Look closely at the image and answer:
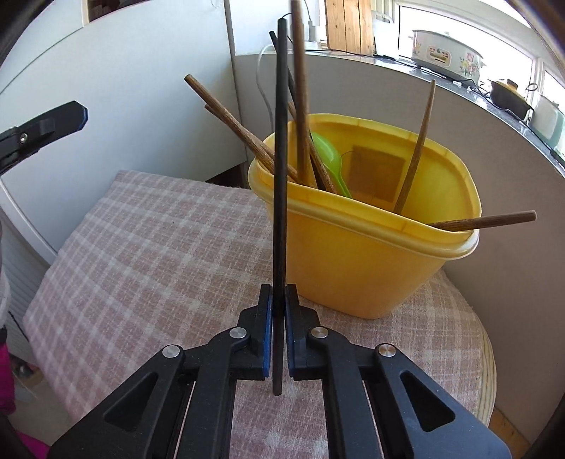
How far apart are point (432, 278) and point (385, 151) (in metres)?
0.158

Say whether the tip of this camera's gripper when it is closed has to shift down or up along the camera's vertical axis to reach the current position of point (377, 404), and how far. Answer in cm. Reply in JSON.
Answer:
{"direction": "down", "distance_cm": 2.1}

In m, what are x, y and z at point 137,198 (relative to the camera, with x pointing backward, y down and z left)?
(-0.324, -0.065, 0.249)

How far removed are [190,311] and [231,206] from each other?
152mm

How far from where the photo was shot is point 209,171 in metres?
0.555

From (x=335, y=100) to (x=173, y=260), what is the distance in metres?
0.313

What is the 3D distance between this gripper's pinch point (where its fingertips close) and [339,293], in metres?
0.053

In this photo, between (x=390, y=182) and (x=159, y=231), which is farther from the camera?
(x=159, y=231)

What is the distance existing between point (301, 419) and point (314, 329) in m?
0.126

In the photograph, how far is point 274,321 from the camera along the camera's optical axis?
10.5 centimetres

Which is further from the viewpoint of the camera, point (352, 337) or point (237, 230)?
point (237, 230)

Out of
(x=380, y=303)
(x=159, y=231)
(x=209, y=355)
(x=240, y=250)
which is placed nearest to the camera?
(x=209, y=355)

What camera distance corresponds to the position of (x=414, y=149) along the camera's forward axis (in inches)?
5.49

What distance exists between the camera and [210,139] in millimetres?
494

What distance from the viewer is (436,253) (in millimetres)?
76

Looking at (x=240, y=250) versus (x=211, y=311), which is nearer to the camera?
(x=211, y=311)

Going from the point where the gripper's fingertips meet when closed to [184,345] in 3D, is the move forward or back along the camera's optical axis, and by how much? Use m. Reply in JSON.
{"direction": "forward", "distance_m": 0.048}

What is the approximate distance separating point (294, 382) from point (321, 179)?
0.169m

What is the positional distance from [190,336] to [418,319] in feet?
0.737

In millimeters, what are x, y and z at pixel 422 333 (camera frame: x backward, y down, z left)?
(-160, 95, -140)

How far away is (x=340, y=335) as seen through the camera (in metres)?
0.074

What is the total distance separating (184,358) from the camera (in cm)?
6.5

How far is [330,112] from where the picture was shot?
29.0 cm

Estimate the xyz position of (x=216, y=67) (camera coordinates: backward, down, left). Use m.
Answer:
(-0.372, -0.382, 0.139)

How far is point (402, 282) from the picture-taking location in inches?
4.38

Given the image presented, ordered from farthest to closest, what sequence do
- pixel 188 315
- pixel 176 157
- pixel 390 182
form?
pixel 176 157 → pixel 188 315 → pixel 390 182

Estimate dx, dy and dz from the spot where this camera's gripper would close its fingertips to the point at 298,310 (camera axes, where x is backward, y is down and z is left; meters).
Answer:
(0.035, -0.003, -0.008)
